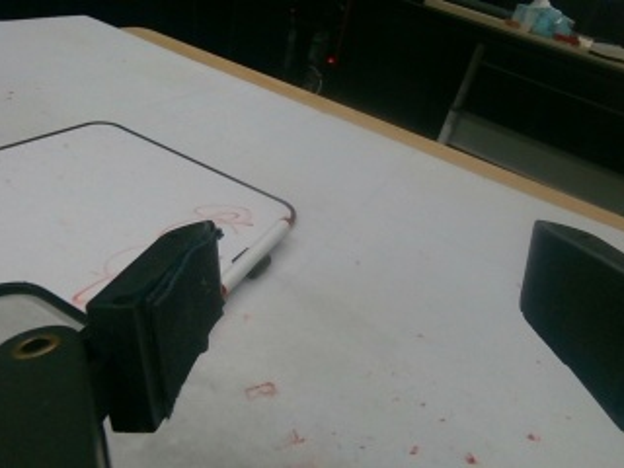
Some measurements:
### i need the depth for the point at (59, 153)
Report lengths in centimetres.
Close to 32.6 cm.

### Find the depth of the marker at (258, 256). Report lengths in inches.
Depth: 10.6 in.

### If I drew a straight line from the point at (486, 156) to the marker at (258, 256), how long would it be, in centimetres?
158.0 cm or so.

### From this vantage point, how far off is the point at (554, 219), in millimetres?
Roughly 405 mm from the viewpoint.

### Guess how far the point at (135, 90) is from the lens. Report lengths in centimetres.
About 44.9 cm from the camera.

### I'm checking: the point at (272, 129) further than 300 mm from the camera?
yes

